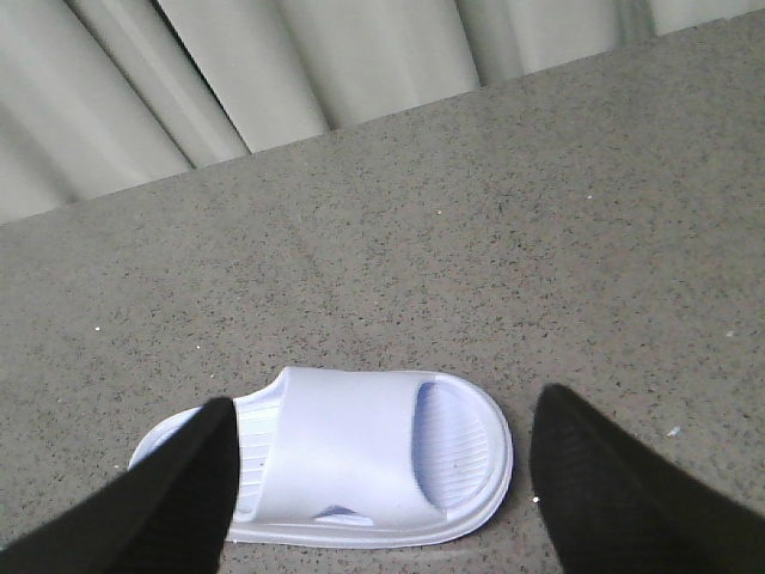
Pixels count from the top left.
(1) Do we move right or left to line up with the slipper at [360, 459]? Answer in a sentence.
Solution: To grasp the slipper at [360, 459], the jaws have to slide left.
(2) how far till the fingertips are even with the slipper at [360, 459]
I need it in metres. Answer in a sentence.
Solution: The along-axis distance from the fingertips to the slipper at [360, 459] works out to 0.15 meters.
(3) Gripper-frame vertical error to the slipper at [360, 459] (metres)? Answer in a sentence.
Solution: In the gripper frame, the vertical correction needed to align with the slipper at [360, 459] is 0.12 meters down.
